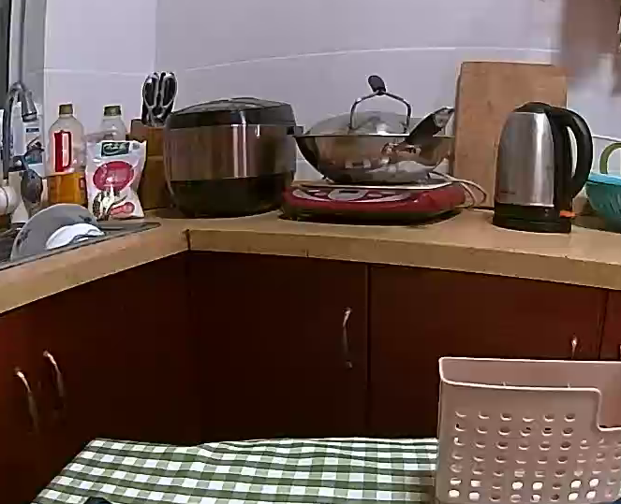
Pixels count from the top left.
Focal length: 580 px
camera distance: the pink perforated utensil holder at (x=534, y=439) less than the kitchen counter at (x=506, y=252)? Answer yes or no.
Yes
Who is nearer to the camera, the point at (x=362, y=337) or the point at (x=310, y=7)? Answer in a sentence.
Between the point at (x=310, y=7) and the point at (x=362, y=337), the nearer to the camera turns out to be the point at (x=362, y=337).
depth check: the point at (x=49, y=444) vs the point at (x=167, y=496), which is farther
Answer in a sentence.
Comparing the point at (x=49, y=444) with the point at (x=167, y=496), the object at greater depth is the point at (x=49, y=444).
